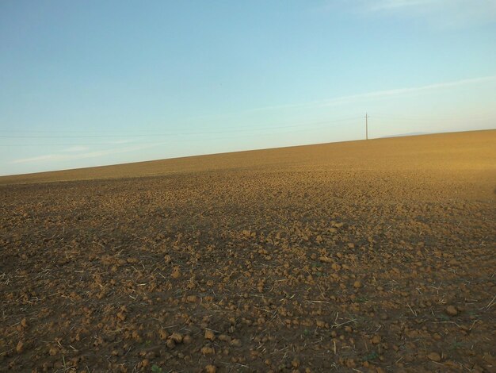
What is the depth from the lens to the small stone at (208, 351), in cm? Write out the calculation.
Opposite edges: (201, 351), (214, 349)
True size across the line of sight ≈ 13.4 cm
Size in the image = sqrt((214 - 201)^2 + (351 - 349)^2) = 13 px
Focal length ≈ 340 px
Distance = focal length * true size / size in the image = 340 * 13.4 / 13 = 350.5 cm
